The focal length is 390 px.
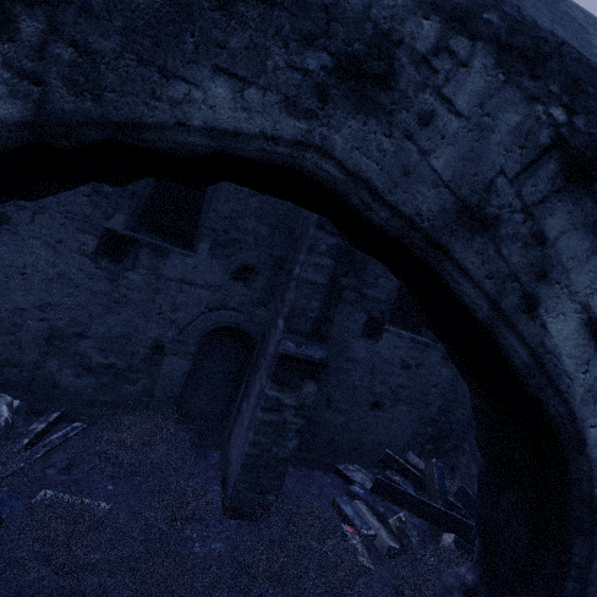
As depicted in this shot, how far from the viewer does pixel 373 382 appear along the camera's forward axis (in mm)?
6816

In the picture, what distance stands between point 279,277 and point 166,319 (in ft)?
5.82

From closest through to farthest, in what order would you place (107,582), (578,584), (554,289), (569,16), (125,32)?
(125,32) → (554,289) → (578,584) → (107,582) → (569,16)

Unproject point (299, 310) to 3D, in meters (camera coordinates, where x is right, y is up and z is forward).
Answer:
(0.02, -0.13, 5.00)

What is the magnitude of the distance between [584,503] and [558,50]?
244 cm

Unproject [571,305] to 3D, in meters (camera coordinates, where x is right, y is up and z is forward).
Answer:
(1.44, -0.03, 2.00)

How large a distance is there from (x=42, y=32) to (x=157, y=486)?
4.55m

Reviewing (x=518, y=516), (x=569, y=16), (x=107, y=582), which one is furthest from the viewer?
(x=569, y=16)

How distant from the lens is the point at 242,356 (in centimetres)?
623

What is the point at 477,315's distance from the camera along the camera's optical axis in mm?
1948

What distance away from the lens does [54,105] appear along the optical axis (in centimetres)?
157

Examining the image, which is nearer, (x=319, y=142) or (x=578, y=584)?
(x=319, y=142)

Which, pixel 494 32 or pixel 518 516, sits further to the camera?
pixel 518 516

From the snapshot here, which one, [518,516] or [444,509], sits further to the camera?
[444,509]

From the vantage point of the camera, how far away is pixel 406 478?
6697 millimetres

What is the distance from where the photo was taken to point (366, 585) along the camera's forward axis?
4.53 meters

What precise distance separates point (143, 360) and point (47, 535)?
8.33 ft

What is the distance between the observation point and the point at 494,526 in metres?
2.81

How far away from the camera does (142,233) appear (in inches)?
233

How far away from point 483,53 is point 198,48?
51.2 inches

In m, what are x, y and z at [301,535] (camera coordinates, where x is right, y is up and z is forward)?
(0.05, -2.67, 4.67)

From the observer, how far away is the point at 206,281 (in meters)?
5.91

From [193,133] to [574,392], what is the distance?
231cm
